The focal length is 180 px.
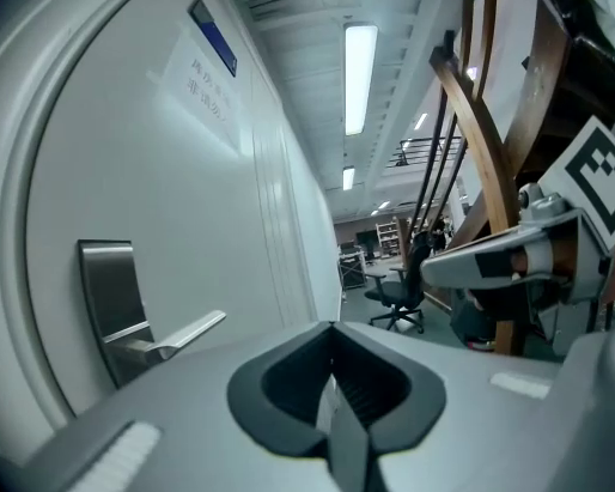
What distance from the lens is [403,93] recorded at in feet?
3.949

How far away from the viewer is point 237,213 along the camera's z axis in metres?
0.458

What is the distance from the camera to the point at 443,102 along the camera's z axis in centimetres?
87.2

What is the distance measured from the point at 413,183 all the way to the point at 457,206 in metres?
0.959

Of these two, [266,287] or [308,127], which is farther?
[308,127]

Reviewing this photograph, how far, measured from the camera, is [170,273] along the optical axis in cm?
24.5

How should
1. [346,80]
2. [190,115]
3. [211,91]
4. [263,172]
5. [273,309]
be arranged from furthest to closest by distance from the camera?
[346,80]
[263,172]
[273,309]
[211,91]
[190,115]

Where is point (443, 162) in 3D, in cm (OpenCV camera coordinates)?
(109.2, -68.7, 113.4)

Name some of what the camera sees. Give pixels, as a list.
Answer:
- lock plate (108, 298)

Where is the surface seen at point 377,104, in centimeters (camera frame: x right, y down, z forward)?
(73.2, -157.0, 157.1)

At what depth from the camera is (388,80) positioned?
1.213 metres

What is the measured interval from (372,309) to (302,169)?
6.710ft

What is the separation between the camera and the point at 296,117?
5.639 feet

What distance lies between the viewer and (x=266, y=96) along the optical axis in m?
0.772

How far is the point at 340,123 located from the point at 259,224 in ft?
6.642

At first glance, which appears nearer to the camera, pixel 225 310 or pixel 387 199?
pixel 225 310

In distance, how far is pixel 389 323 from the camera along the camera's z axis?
179.8 cm

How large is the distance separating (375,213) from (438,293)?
245.0 centimetres
